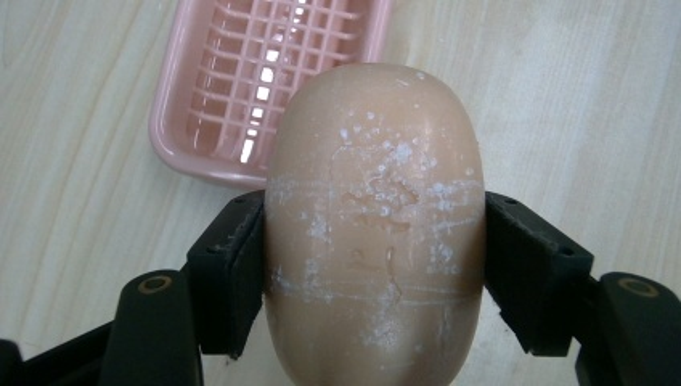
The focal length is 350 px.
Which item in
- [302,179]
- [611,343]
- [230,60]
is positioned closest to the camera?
[611,343]

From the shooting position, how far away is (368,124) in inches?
3.02

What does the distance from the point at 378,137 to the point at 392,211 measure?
0.016 metres

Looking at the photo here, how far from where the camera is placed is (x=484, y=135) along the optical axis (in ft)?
0.553

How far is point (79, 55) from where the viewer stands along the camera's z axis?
0.175 m

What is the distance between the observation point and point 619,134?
0.549ft

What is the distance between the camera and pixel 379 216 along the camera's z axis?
0.074m

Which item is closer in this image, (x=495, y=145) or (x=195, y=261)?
(x=195, y=261)

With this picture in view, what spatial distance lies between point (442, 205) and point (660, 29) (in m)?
0.183

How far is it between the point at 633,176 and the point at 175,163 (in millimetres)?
208

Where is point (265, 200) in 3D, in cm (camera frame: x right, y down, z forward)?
(-1.9, 0.2, 8.7)

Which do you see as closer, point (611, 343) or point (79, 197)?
point (611, 343)

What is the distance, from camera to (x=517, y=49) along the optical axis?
171 millimetres

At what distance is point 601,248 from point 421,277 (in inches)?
5.50

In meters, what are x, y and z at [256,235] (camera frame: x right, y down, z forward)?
(-0.019, 0.010, 0.080)

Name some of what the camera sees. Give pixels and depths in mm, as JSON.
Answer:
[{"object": "soap", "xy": [373, 225], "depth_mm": 74}, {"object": "pink dish", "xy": [265, 76], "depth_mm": 160}]

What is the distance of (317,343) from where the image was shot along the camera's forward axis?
0.248 feet

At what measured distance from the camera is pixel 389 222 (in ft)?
0.244
